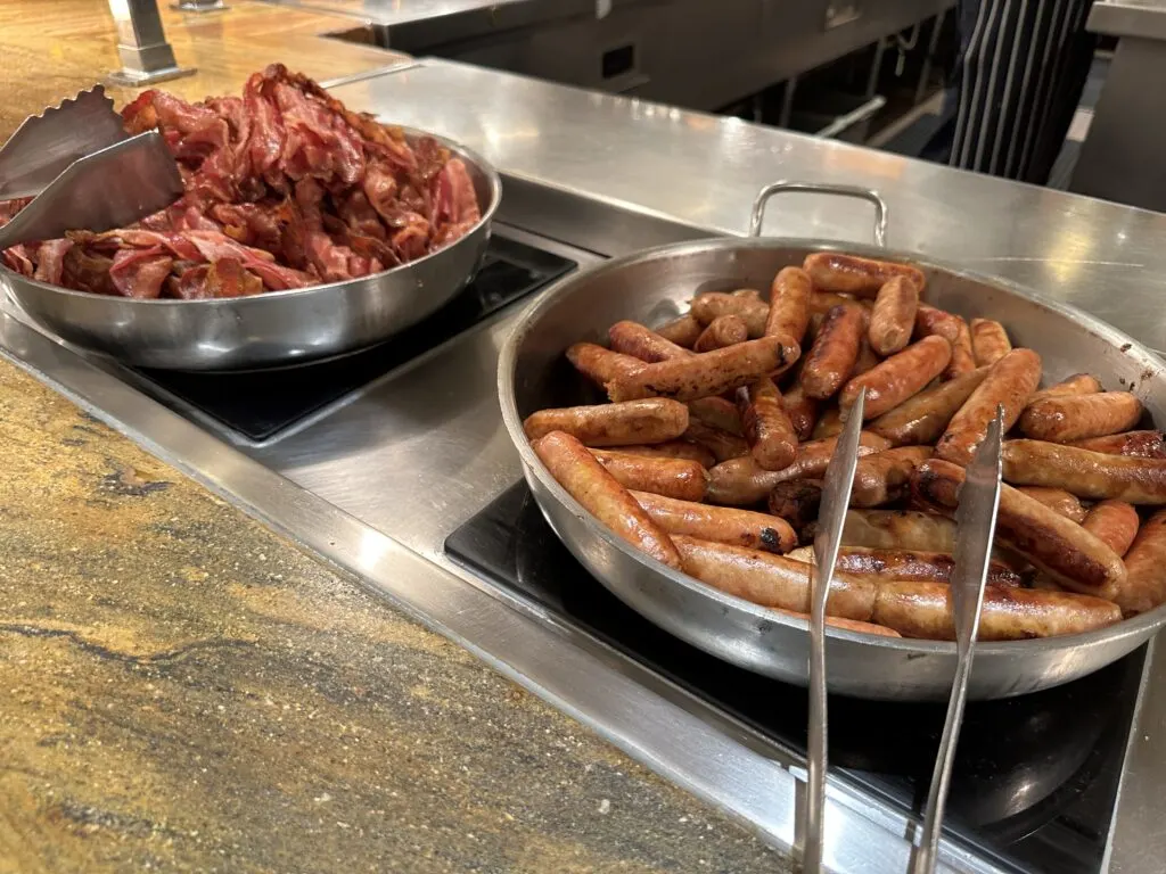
What's the depth to the browned sausage link at x=994, y=613, in m? -> 0.56 metres
I'd like to know the distance between the black induction burner at x=352, y=372 and the pan handle at x=820, y=190. Report lengths in m. -> 0.36 metres
Work out how far the black induction burner at x=352, y=372 is from the camera's viewpoint. Report lengths in m. -> 0.82 metres
What's farther from the viewpoint: the surface at x=1080, y=435 or the pan handle? -> the pan handle
Say the depth of the surface at x=678, y=681. Report lengths in m. -> 0.59 metres
Report the depth value at the surface at x=24, y=574. Report lengths in m. -> 0.63 metres
How far into the scene is the surface at x=150, y=710, counting from the camera, in m? -> 0.57 metres
Compute the norm of the vector from the browned sausage link at x=994, y=613 to the surface at x=150, y=710. Report lengths in m. -> 0.42 metres
